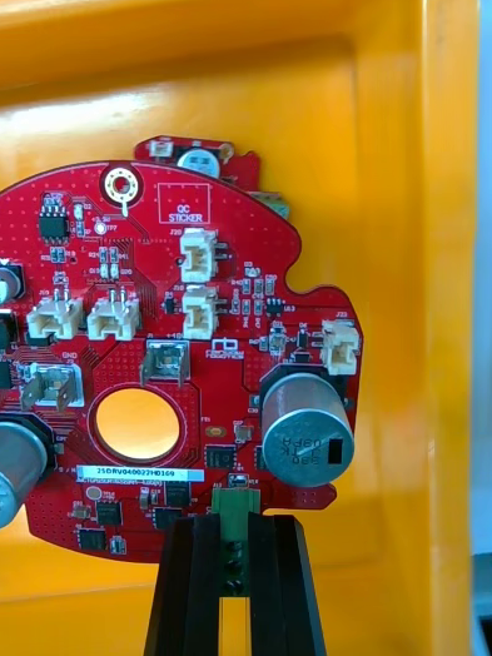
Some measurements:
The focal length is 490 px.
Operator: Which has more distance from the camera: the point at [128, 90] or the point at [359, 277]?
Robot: I'd go with the point at [359, 277].
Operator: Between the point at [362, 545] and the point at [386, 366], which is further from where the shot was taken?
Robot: The point at [362, 545] is further away.
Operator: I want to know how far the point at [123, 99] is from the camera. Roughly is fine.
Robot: Depth: 19 cm.
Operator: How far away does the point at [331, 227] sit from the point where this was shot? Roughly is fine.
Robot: 22 cm.
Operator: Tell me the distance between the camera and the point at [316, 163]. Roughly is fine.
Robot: Close to 21 cm.
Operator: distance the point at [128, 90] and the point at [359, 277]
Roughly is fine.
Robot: Estimated: 13 cm.
